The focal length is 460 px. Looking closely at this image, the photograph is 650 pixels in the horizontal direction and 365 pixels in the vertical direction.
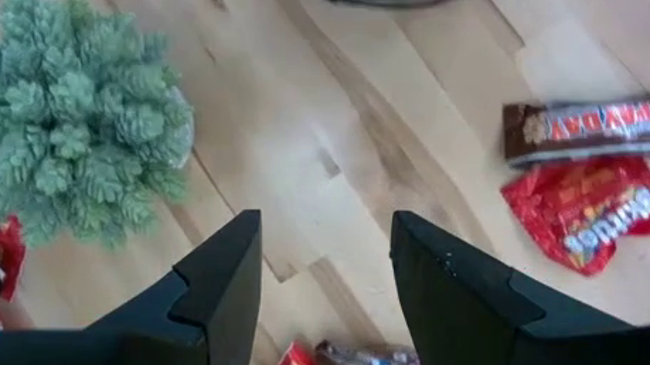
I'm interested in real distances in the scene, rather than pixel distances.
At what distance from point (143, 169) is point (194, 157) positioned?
0.09m

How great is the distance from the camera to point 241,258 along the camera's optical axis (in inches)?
3.13

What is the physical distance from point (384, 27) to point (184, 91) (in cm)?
15.4

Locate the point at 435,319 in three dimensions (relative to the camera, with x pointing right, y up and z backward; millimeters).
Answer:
(19, -24, -84)

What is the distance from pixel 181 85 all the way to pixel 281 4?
9.6 cm

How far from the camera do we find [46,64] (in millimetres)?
224

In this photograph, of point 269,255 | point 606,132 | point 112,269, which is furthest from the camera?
point 112,269

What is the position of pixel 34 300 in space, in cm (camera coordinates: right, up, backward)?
(-25.8, -10.5, -39.5)

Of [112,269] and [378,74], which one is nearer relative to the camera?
[378,74]

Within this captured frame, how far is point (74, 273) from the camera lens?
0.38 metres

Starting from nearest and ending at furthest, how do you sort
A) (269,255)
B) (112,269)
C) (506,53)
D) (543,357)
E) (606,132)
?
(543,357)
(606,132)
(506,53)
(269,255)
(112,269)

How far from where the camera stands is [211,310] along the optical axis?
63 millimetres

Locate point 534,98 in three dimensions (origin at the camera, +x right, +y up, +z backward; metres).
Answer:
(0.133, 0.054, -0.299)

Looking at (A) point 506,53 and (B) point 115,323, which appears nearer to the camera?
(B) point 115,323

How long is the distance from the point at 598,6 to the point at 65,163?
12.62 inches

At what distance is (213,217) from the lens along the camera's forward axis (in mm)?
353

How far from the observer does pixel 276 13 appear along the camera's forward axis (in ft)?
1.04

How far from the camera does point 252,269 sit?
90mm

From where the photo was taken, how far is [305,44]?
0.32 meters

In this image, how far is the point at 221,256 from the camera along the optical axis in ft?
0.26

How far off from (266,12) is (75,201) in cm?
17.9

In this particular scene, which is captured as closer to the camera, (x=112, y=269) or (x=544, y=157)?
(x=544, y=157)

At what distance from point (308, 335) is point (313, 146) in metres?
0.14
